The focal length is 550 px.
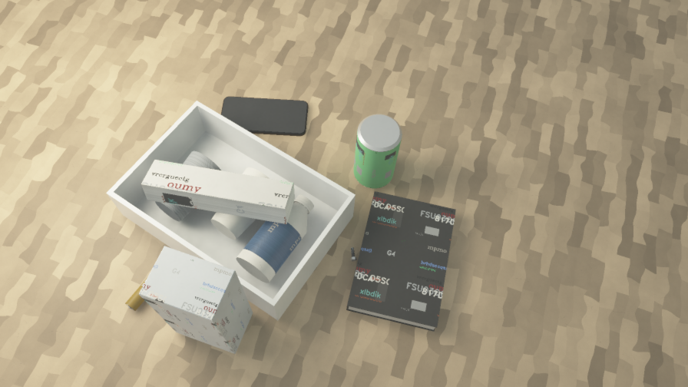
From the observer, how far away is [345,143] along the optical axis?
94.0 centimetres

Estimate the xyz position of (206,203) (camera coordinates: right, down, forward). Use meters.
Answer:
(-0.196, 0.014, 0.791)

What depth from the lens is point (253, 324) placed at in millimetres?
793

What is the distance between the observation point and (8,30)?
3.380ft

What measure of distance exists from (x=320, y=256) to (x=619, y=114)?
0.599 meters

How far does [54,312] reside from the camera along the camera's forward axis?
31.18 inches

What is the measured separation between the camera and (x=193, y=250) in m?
0.762

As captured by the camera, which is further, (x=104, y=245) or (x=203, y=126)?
(x=203, y=126)

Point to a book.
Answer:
(402, 261)

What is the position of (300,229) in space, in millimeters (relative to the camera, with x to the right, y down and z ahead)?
(-64, 54, 811)

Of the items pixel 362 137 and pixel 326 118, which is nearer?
pixel 362 137

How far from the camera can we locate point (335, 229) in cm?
81.9

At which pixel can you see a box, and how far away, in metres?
(198,299), 0.621 metres

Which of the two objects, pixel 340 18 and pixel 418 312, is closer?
pixel 418 312

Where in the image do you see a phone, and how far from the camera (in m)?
[267, 115], 0.951 m

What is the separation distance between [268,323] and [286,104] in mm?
383

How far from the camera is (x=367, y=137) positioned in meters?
0.802

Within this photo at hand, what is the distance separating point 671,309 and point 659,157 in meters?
0.271

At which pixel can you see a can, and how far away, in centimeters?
(376, 150), 79.6 centimeters

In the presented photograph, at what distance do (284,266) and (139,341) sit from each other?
0.227m

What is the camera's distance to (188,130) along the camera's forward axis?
890mm
